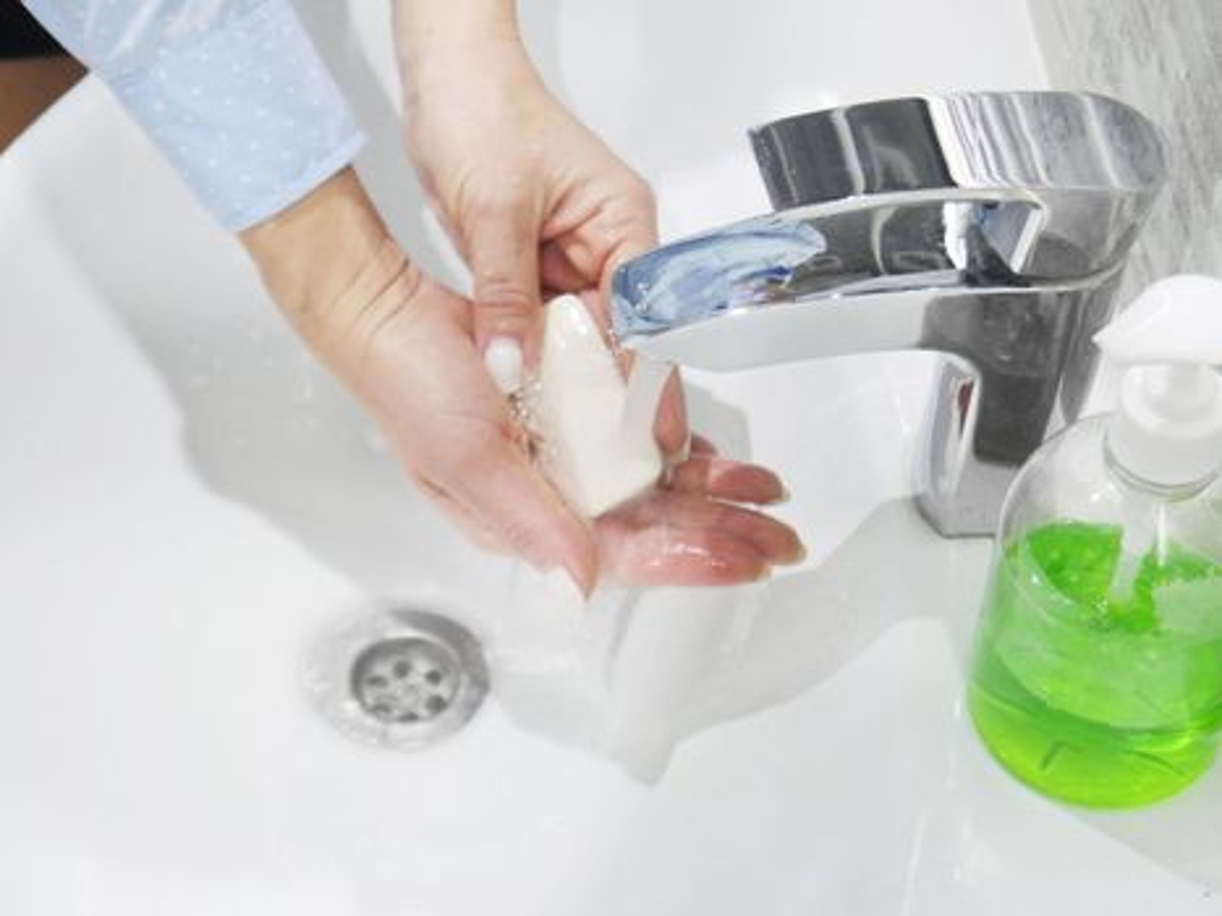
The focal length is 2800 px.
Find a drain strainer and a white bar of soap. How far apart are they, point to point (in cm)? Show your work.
Drain strainer: pixel (399, 679), depth: about 101.9 cm
White bar of soap: pixel (590, 417), depth: about 93.3 cm
Difference in the image plane: about 11.7 cm
Depth difference = 101.9 - 93.3 = 8.6 cm
Straight-line distance = sqrt(difference in the image plane^2 + depth difference^2) = sqrt(11.7^2 + 8.6^2) = 14.5 cm
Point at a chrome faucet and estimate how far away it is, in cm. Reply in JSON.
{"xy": [922, 265], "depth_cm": 79.7}
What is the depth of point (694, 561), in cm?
94.4
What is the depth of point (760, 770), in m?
0.930
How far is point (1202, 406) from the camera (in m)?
0.762
